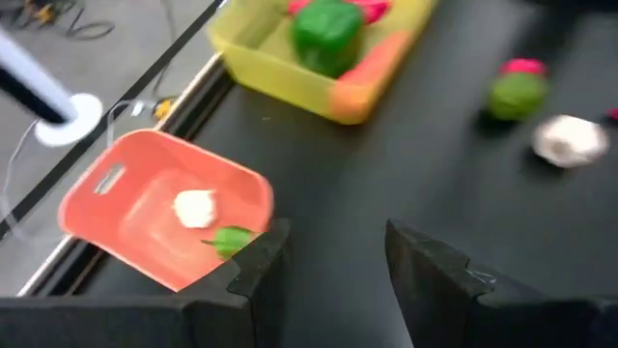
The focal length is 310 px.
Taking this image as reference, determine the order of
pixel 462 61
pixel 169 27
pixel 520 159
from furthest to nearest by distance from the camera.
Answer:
pixel 169 27 > pixel 462 61 > pixel 520 159

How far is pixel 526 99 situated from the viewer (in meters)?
0.289

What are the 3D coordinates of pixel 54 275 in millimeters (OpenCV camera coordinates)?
(-217, 83, 261)

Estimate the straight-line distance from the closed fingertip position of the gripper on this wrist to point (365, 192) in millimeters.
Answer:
190

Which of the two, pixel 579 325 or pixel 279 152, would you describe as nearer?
pixel 579 325

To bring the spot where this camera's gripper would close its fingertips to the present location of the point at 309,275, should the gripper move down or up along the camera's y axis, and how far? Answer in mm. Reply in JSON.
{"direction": "down", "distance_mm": 64}

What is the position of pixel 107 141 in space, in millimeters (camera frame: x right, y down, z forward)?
(-919, -159, 1397)

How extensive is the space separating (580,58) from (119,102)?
1.707 m

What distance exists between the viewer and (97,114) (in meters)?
1.451

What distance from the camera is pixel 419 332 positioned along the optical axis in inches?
3.09

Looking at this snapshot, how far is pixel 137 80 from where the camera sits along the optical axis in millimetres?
1570

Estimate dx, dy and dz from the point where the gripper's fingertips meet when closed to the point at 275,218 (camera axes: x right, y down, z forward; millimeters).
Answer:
(-43, 20, 180)

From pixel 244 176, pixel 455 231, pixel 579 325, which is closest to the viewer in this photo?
pixel 579 325

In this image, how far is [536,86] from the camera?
290 millimetres

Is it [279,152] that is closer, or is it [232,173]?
[232,173]

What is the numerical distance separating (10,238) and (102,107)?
66.6 centimetres

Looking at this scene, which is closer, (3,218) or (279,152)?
(279,152)

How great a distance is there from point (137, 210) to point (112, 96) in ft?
5.086

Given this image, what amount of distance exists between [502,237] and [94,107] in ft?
5.707

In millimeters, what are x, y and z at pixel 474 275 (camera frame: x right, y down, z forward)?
(34, 21, 66)

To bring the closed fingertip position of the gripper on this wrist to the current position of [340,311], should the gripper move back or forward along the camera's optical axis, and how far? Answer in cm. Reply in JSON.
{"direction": "forward", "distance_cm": 13.9}

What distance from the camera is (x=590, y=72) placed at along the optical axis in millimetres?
340

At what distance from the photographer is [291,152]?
0.322 m

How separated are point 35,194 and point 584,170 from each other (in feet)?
5.679

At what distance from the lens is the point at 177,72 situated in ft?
5.124

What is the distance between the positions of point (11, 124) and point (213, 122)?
175.3 cm

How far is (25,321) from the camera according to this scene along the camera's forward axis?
3.5 cm
